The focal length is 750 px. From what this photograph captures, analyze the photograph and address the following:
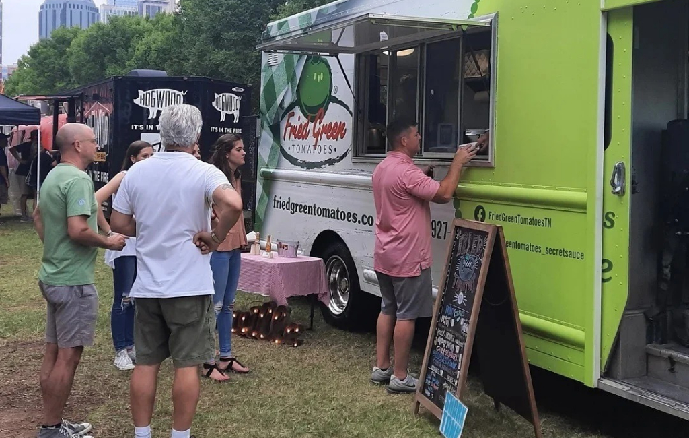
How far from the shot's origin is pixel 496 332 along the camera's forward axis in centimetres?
430

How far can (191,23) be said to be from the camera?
24719 mm

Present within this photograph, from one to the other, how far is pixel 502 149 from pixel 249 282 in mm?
2753

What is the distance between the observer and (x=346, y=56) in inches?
240

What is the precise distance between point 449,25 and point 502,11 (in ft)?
1.14

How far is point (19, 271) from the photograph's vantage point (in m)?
9.56

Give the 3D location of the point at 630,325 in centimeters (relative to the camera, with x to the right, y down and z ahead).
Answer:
(152, 56, 400)

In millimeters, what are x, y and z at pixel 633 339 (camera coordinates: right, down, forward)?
(1542, 641, 4016)

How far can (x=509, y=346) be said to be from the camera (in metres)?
4.20

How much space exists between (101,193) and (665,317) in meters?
3.33

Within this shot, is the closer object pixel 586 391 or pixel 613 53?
pixel 613 53

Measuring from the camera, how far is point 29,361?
18.6 ft

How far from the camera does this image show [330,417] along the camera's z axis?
4.51 meters

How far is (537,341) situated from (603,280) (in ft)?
2.00

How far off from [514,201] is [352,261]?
2.15 meters

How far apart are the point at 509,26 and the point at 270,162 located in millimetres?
3530

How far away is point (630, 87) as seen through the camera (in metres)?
3.77

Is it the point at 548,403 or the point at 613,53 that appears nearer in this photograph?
the point at 613,53

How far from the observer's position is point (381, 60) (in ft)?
19.0

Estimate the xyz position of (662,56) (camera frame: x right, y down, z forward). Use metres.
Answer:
(1.73, -0.88, 4.09)

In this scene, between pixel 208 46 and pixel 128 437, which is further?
pixel 208 46

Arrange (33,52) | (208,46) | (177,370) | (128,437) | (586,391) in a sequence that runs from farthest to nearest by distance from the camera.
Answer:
1. (33,52)
2. (208,46)
3. (586,391)
4. (128,437)
5. (177,370)

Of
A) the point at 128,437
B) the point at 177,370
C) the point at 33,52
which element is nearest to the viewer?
the point at 177,370
